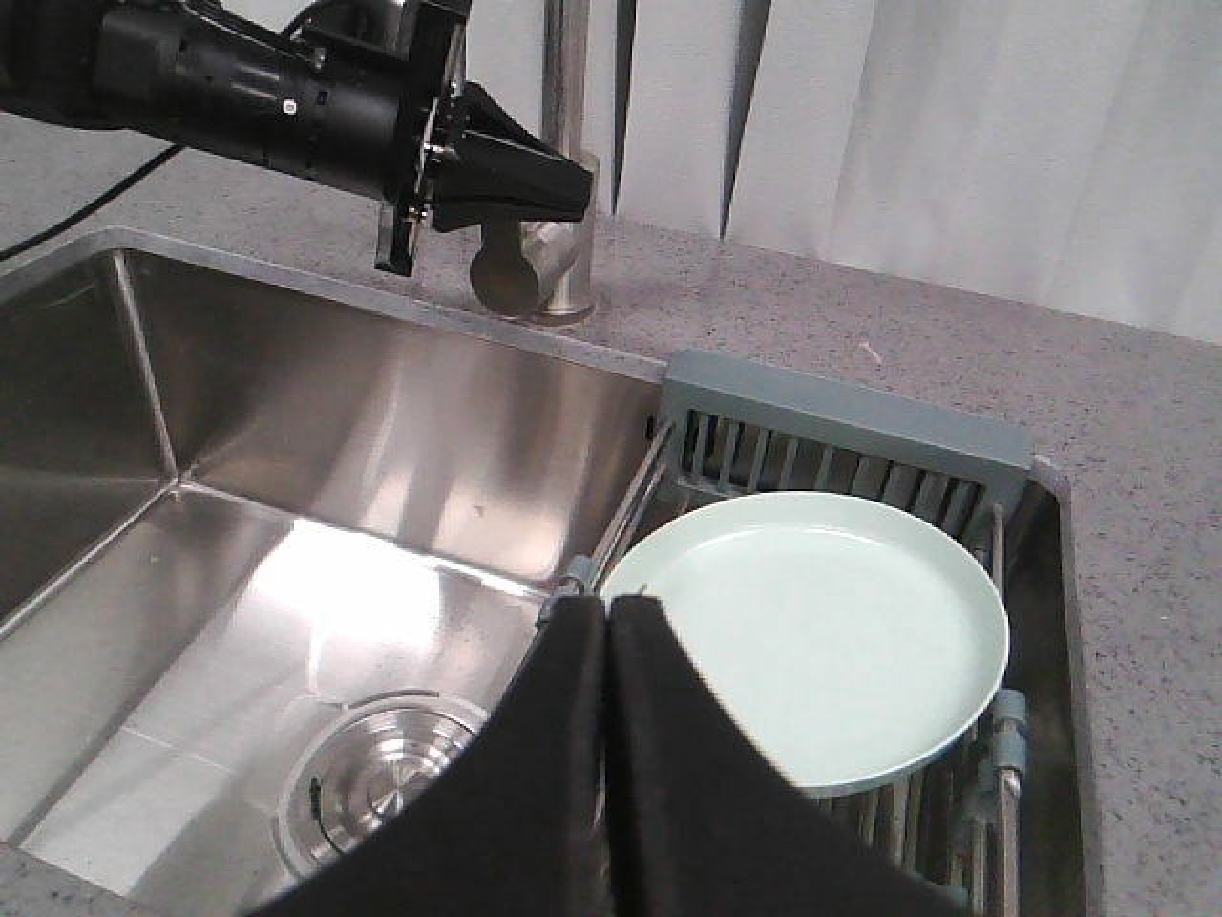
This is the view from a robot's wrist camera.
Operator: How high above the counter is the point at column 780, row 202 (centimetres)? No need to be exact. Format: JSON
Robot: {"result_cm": 3}
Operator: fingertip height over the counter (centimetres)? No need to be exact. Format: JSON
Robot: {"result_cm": 19}
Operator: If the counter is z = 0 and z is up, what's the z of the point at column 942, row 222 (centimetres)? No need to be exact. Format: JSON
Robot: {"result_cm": 4}
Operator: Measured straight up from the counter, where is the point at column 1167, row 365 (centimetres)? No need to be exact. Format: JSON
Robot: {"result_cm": 0}
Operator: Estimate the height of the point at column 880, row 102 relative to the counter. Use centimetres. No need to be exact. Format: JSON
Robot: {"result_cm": 11}
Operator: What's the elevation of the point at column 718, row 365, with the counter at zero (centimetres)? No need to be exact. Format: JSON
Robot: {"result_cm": 0}
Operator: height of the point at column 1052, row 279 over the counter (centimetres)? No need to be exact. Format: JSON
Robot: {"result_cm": 2}
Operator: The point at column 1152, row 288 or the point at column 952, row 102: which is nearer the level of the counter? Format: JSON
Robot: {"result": "point at column 1152, row 288"}
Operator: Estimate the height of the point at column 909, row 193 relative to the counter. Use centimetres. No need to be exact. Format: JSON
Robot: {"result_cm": 6}
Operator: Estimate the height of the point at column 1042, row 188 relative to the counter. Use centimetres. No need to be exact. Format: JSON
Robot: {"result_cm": 8}
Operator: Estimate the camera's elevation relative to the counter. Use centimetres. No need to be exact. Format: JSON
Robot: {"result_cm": 28}
